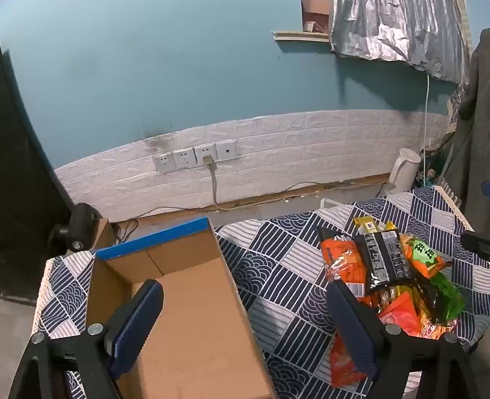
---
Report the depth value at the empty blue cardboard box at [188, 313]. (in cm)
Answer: Roughly 35.1 cm from the viewpoint.
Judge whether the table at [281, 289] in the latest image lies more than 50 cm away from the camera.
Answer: No.
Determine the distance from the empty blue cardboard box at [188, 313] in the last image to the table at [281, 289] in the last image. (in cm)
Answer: roughly 16.6 cm
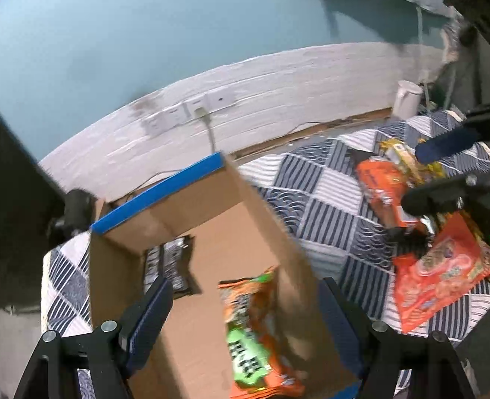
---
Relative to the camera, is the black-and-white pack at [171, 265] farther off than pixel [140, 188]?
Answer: No.
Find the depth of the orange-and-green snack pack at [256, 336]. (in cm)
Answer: It's 19.2 cm away.
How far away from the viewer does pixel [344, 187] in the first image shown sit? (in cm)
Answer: It's 110.2 cm away.
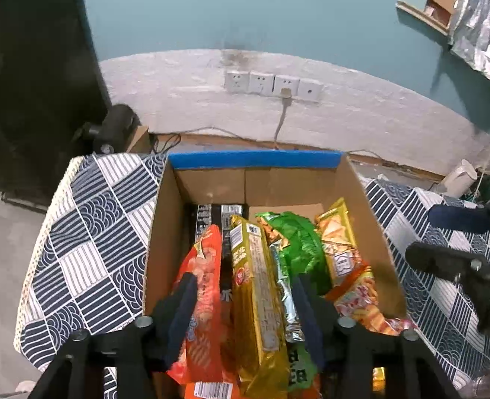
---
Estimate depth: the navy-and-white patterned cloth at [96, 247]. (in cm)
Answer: 29.9 cm from the camera.
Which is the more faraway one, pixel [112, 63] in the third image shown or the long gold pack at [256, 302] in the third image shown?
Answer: I think pixel [112, 63] in the third image shown.
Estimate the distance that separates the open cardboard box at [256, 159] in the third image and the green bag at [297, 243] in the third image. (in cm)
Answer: Roughly 11.2 cm.
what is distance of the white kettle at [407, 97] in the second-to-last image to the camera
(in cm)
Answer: Estimated at 75.2 cm.
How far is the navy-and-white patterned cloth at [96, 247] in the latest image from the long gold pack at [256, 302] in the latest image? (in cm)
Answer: Roughly 27.0 cm in a straight line.
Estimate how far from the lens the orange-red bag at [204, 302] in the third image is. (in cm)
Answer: It's roughly 16.2 cm from the lens.
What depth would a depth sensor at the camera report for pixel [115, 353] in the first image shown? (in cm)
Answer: Looks like 5.6 cm.
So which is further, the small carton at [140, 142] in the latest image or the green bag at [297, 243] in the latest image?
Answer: Probably the small carton.
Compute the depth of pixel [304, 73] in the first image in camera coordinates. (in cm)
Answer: I'd say 73.1 cm.
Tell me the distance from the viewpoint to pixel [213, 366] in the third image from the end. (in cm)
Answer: The depth is 27.4 cm.
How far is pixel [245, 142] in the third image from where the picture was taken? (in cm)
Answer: Looks like 95.7 cm.
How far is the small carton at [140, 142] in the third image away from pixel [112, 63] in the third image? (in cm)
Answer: 35.9 cm or so.
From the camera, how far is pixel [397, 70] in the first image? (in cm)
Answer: 71.8 cm, roughly.
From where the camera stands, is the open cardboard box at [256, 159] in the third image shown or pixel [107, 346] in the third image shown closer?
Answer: Pixel [107, 346] in the third image shown is closer to the camera.
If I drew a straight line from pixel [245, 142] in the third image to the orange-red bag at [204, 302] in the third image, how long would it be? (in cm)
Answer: It comes to 85.8 cm.
